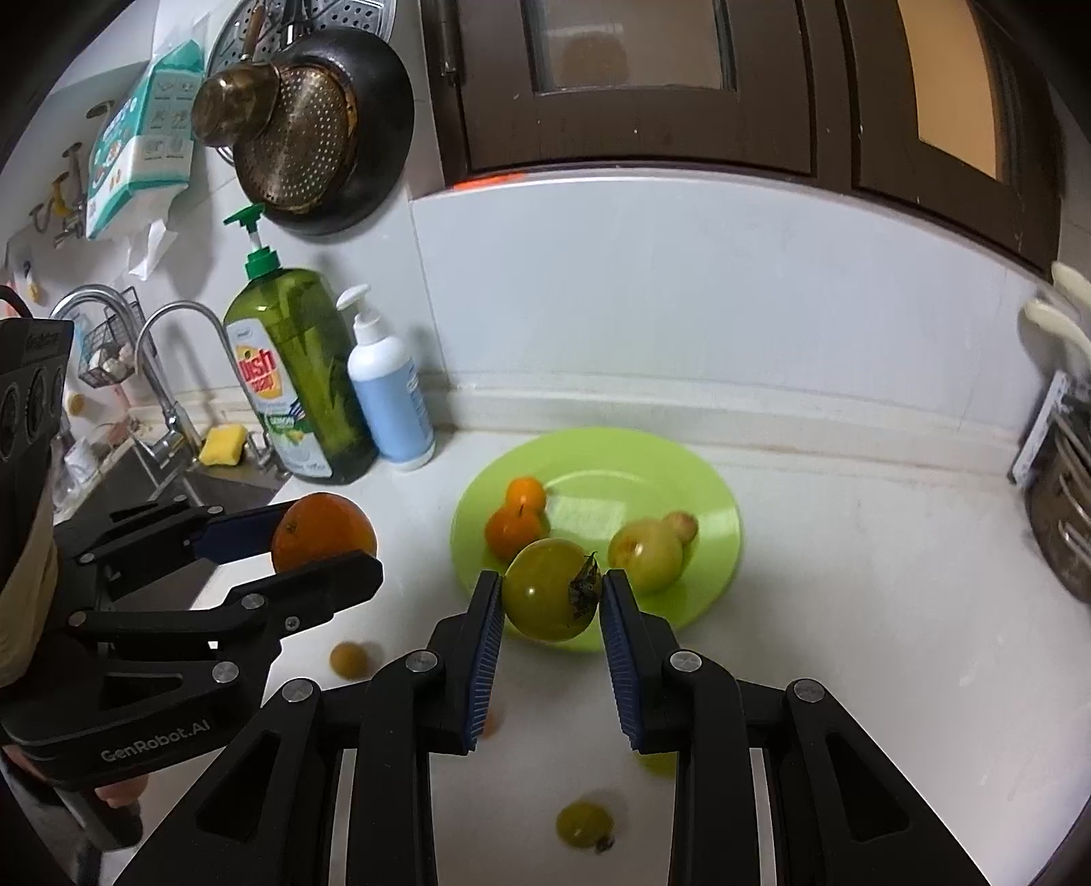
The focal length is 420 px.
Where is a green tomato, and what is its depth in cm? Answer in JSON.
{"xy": [551, 585], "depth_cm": 10.6}
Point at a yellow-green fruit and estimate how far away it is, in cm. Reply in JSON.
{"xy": [585, 825], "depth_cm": 15.0}
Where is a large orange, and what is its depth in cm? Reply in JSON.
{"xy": [324, 524], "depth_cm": 12.5}
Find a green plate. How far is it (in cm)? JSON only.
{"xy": [604, 478], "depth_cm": 36.5}
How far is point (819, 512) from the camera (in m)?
0.313
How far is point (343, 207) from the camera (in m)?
0.298
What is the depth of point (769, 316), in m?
0.311
